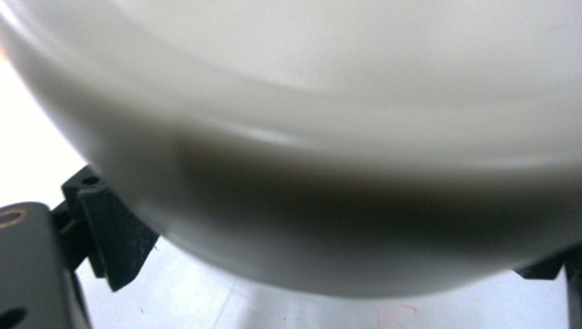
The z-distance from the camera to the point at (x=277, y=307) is 177mm.
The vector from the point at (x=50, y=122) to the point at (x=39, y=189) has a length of 69mm.
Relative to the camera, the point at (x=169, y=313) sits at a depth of 173mm.
